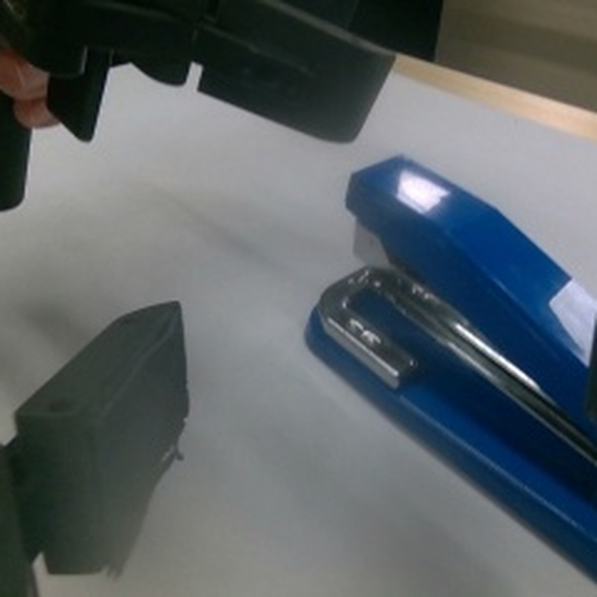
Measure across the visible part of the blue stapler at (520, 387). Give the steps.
True size ≈ 5.8 cm
Endpoints: (454, 466), (595, 301)
Size in the image = √((595 − 454)² + (466 − 301)²) = 217 px
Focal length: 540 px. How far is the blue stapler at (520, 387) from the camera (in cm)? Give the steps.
Distance from the camera = focal length × true size / size in the image = 540 × 5.8 / 217 = 14.4 cm
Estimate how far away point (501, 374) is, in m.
0.150
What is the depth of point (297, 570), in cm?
13.3
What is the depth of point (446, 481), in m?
0.151
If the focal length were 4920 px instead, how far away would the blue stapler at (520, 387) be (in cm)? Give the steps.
Distance from the camera = focal length × true size / size in the image = 4920 × 5.8 / 217 = 131.5 cm
